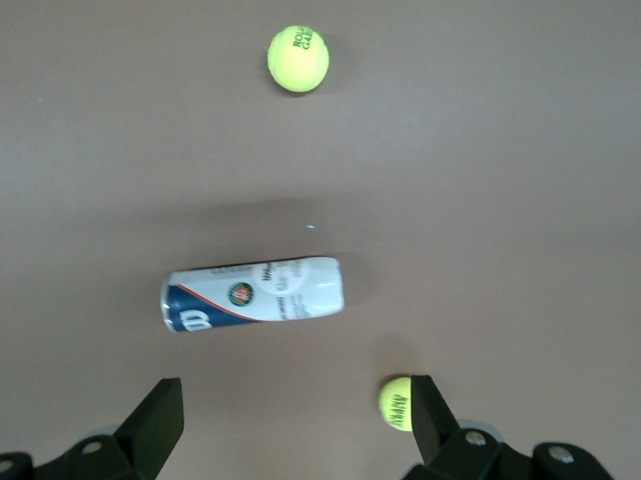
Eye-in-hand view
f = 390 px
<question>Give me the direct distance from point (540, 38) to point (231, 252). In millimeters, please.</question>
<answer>468 mm</answer>
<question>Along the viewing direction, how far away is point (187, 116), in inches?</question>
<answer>18.8 in</answer>
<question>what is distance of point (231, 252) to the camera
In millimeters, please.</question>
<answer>516 mm</answer>
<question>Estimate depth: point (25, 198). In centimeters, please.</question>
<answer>49.4 cm</answer>
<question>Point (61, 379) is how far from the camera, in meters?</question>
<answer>0.550 m</answer>
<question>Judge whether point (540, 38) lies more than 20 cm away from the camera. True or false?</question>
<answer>true</answer>
